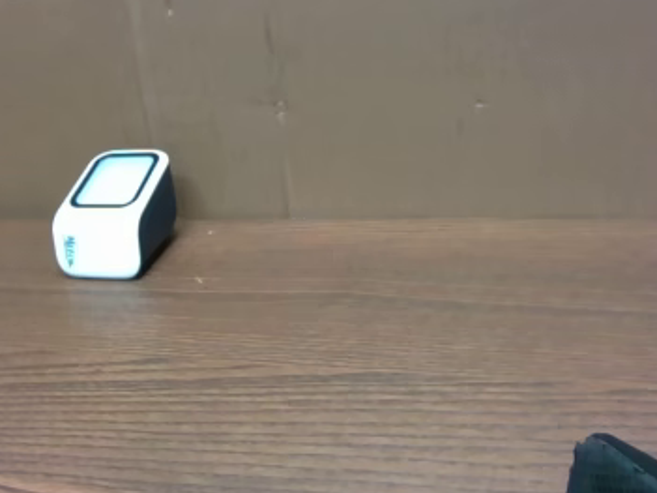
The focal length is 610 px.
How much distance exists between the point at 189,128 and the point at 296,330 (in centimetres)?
28.7

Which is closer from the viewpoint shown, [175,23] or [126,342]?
[126,342]

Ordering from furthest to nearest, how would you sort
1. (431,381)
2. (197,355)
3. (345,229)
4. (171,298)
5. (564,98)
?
(345,229) > (564,98) > (171,298) > (197,355) > (431,381)

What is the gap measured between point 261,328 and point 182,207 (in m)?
0.27

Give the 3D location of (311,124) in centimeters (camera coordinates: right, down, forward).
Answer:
(-1.8, -12.3, 61.3)

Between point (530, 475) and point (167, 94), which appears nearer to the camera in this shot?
point (530, 475)

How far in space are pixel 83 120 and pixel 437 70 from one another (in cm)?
38.8

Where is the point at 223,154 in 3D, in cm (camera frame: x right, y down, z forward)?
(-11.3, -9.9, 64.7)

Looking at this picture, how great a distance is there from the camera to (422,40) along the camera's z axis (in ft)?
1.83

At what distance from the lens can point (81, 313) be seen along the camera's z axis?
50.4 cm

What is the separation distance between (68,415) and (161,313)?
125mm

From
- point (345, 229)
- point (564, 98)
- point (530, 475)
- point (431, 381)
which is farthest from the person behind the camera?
point (345, 229)

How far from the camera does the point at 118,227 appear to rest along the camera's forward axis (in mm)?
535

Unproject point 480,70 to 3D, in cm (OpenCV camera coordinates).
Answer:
(13.7, -16.1, 56.3)

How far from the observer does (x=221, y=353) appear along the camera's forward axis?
1.447ft

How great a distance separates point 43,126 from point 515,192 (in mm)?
522

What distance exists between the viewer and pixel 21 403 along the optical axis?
1.320 ft

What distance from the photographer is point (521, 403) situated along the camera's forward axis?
1.236ft

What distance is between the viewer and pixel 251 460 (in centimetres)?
34.6

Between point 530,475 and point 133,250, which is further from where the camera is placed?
point 133,250

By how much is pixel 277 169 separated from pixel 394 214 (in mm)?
131

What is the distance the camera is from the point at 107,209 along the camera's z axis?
0.55 metres

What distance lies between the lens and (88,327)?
48.5cm
